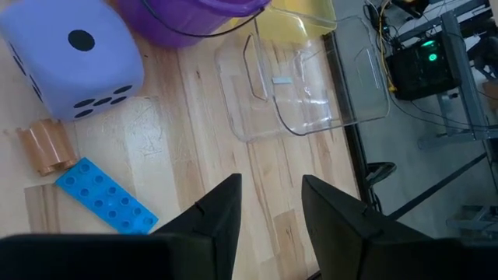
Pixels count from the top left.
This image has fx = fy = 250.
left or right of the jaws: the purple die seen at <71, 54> left
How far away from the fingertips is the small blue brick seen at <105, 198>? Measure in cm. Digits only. 20.4
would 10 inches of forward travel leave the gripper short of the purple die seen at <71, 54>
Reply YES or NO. NO.
